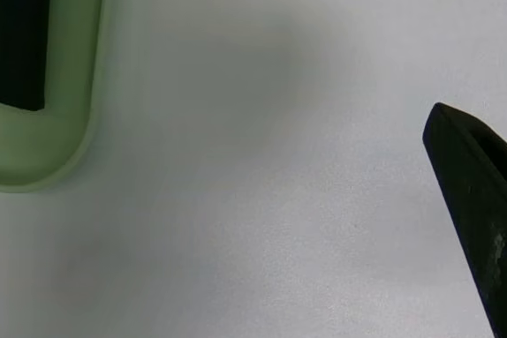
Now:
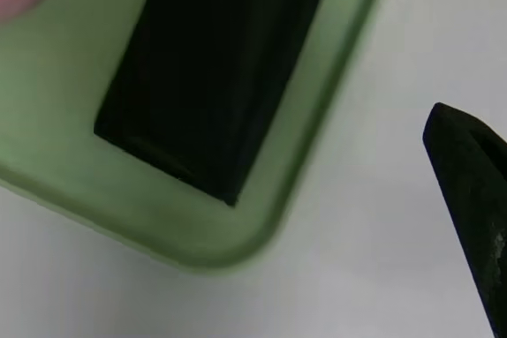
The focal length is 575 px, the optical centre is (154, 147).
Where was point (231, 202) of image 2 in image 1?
[34, 107]
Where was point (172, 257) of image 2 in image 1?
[3, 180]
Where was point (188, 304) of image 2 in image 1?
[34, 223]
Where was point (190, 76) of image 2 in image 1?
out of view
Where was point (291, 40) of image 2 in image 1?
out of view
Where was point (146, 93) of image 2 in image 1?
out of view
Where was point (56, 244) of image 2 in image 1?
out of view
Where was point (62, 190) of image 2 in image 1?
out of view
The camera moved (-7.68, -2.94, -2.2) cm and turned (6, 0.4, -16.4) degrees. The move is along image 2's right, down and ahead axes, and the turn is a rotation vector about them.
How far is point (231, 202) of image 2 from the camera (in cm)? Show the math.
Match in image 1: (34, 107)
Lens distortion: small
With the camera's turn undone = (34, 107) rotated by (-6, -0.4, 16.4) degrees = (38, 134)
Parallax in x = 38 - 231 = -193 px
Pixels from centre = 38 - 154 = -116 px
Depth = (focal length * move right - pixels from centre * move ahead) / parallax = (575 * (-7.68) - (-116) * (-2.2)) / (-193) = (-4416 - 255.2) / (-193) = -4671.2 / (-193) = 24.2 cm
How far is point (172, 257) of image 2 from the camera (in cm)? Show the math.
Match in image 1: (3, 180)
Lens distortion: small
With the camera's turn undone = (3, 180) rotated by (-6, -0.4, 16.4) degrees = (-14, 195)
Parallax in x = -14 - 172 = -186 px
Pixels from centre = -14 - 154 = -168 px
Depth = (focal length * move right - pixels from centre * move ahead) / parallax = (575 * (-7.68) - (-168) * (-2.2)) / (-186) = (-4416 - 369.6) / (-186) = -4785.6 / (-186) = 25.7 cm
